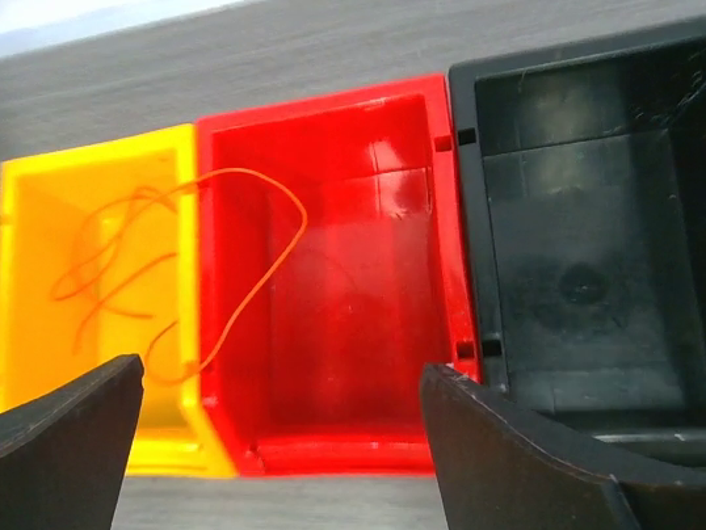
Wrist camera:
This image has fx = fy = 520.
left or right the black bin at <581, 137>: Right.
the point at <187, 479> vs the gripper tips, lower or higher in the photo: Lower.
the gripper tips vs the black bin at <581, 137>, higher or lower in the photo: Lower.
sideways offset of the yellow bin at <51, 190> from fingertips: Left by 133 mm.
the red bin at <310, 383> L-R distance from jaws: Right by 15 mm.
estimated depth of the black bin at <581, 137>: 269 mm.
